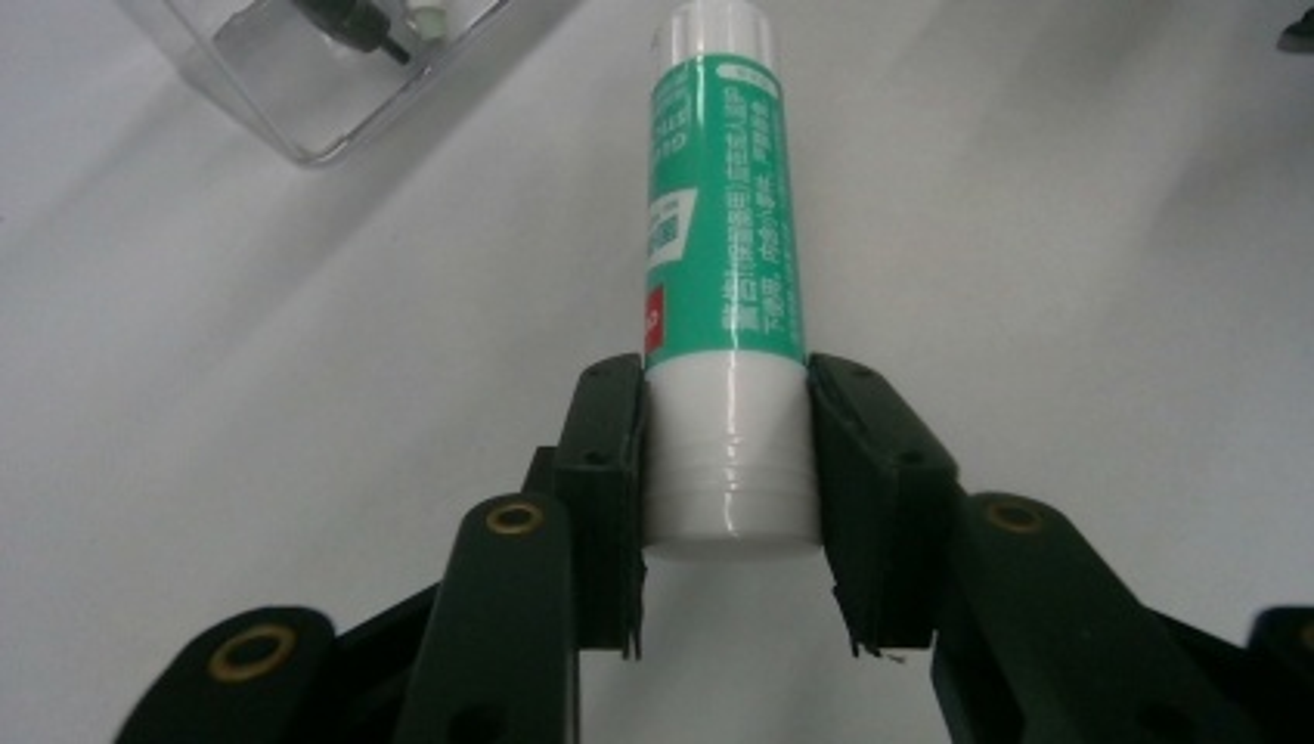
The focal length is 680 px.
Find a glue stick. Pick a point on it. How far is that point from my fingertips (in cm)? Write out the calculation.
Where the fingertips would meet: pixel (715, 417), depth: about 11.4 cm
Glue stick: pixel (726, 460), depth: about 7.6 cm
Ahead = object depth - fingertip depth = 7.6 - 11.4 = -3.8 cm
Right of the fingertips: about -0.2 cm
Down from the fingertips: about 0.3 cm
Distance = sqrt(ahead^2 + right^2 + down^2) = sqrt((-3.8)^2 + (-0.2)^2 + 0.3^2) = 3.8 cm
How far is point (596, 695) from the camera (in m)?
0.131
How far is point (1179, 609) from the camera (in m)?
0.136
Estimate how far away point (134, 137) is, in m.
0.177
